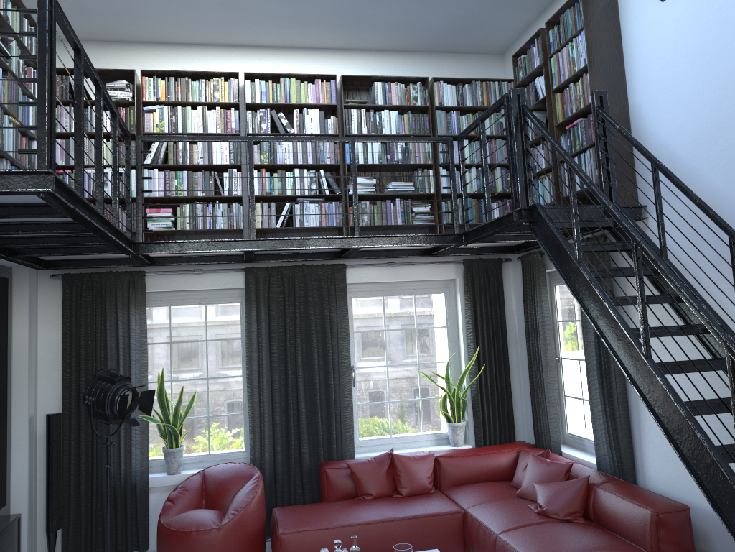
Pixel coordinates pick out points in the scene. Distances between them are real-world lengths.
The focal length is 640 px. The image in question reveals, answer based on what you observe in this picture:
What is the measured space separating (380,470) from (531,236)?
2363 mm

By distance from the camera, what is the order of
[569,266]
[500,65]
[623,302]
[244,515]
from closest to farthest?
[623,302]
[569,266]
[244,515]
[500,65]

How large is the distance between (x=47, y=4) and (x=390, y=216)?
365 cm

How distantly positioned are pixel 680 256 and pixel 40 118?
3721 mm

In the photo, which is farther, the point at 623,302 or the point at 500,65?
the point at 500,65

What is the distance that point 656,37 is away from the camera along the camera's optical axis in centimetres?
426

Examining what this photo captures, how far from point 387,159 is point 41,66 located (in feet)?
12.0

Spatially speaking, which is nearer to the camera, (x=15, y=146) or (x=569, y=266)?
(x=569, y=266)

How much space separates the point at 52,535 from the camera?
5.10m

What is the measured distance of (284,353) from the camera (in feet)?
18.9

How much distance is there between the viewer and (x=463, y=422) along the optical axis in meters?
6.04

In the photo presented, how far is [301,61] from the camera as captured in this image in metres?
6.23

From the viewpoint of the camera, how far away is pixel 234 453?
5.77 meters

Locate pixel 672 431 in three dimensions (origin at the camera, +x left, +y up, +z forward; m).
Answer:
(-1.41, -0.84, 2.94)

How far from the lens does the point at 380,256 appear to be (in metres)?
6.06

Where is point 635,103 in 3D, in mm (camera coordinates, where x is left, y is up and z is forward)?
(-1896, 1041, 4499)

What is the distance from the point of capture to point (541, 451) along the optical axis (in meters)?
5.23

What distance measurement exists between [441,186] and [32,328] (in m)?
3.80

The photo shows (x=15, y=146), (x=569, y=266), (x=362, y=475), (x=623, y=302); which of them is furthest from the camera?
(x=362, y=475)

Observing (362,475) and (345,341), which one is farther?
(345,341)

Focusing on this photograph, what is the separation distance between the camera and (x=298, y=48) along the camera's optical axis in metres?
6.24

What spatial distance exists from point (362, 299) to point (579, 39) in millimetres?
3003

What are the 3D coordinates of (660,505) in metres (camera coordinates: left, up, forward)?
(-1.81, -1.57, 3.93)
